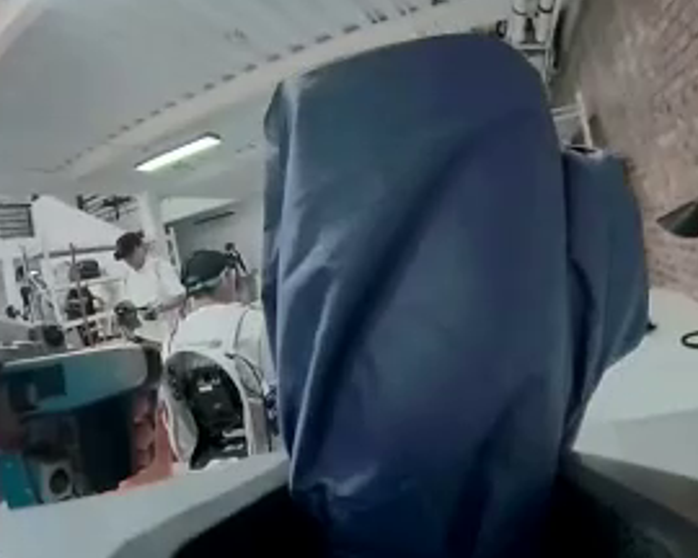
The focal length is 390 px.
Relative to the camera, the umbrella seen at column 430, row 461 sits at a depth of 0.077 m.
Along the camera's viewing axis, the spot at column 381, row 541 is 0.079 m out.
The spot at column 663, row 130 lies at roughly 1.259 m from the camera.
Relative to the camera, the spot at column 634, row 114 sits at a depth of 1.542 m.
